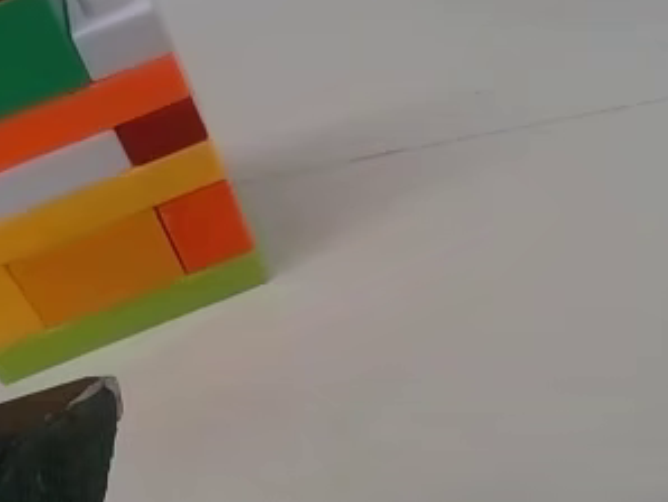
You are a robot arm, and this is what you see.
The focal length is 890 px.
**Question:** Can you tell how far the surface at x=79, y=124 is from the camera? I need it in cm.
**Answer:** Approximately 17 centimetres.

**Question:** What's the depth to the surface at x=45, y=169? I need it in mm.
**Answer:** Looks like 176 millimetres.

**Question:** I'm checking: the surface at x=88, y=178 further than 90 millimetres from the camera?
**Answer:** yes

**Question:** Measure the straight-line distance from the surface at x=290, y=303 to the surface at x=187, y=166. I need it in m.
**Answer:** About 0.04 metres apart.

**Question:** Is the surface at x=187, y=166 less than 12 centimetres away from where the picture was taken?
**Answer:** no

